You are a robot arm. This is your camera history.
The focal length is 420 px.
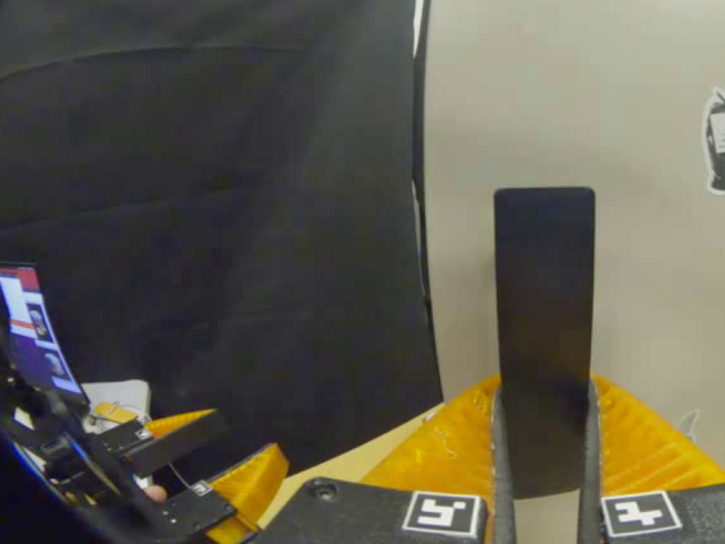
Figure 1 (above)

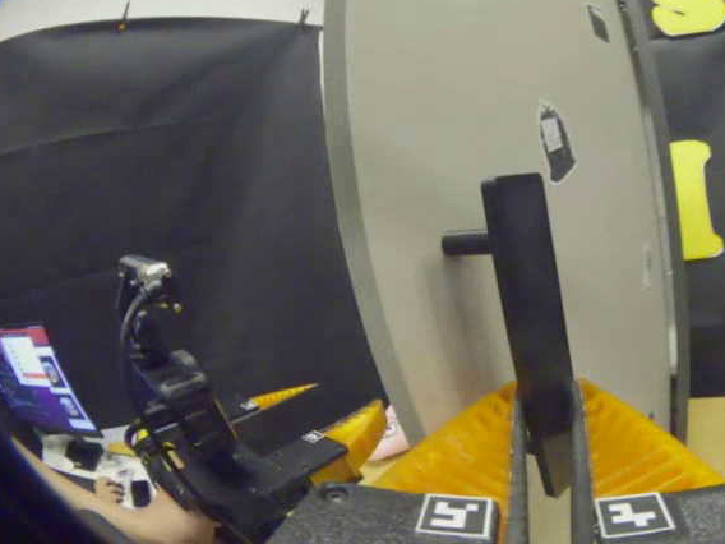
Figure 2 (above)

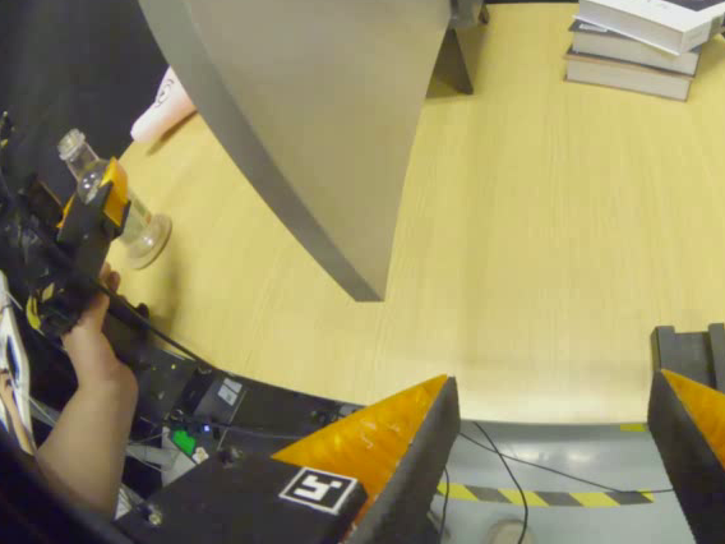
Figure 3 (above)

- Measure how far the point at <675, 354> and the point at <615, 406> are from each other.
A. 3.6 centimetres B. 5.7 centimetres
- B
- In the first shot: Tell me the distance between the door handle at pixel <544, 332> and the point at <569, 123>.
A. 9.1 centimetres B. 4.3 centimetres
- A
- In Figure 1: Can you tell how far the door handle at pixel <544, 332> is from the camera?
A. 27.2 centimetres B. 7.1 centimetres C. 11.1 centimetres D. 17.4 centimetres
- C
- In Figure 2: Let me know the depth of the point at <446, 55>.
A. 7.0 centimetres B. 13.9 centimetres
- B
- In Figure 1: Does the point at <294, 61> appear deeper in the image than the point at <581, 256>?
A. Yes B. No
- A
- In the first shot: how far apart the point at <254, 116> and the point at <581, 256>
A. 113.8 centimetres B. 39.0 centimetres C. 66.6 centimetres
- C
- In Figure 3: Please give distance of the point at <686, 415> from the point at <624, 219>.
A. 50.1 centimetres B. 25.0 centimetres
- B
